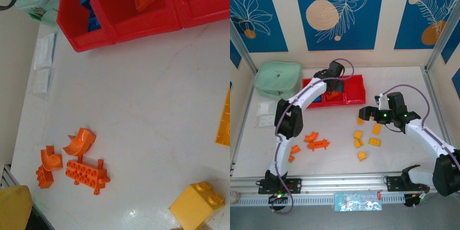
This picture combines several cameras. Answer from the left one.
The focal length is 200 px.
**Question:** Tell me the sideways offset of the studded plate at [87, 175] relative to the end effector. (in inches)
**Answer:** 3 in left

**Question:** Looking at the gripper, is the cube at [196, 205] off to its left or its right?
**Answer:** Right

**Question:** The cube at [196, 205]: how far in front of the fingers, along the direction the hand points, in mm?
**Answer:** 70 mm

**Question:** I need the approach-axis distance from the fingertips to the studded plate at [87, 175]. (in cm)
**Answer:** 20 cm

